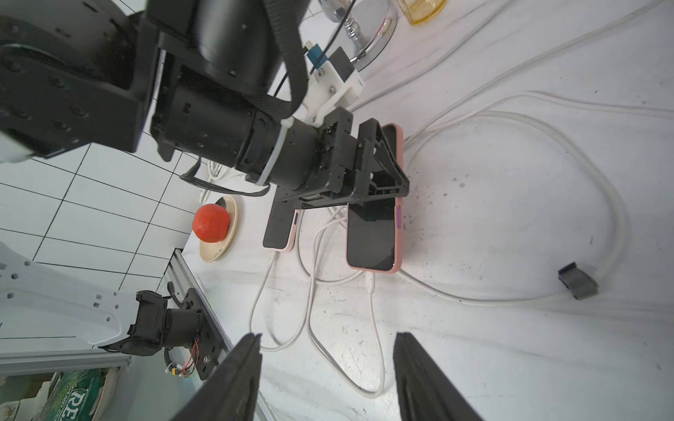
Query: what is distance of the surface at (197,222) to the camera
[inches] No need to be exact.
Result: 20
Query: which one is more distant the pink-cased phone at pixel (371,236) or the green pack at pixel (78,399)
Result: green pack
Query: I need to know if the surface at (154,77) is closer than 12 inches to the camera. (Y/N)
Result: Y.
Query: Tell me how far into the scene the surface at (488,189) sits, measured from the camera. [inches] No need to be exact.
Result: 9
